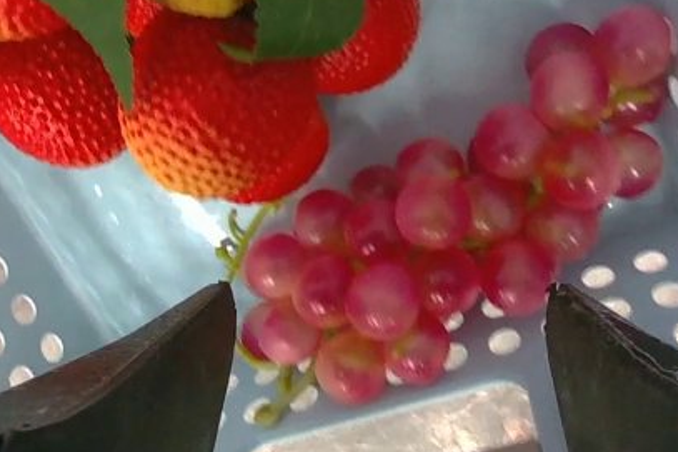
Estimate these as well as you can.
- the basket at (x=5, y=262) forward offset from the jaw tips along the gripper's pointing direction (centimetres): 3.2
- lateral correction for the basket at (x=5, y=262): left
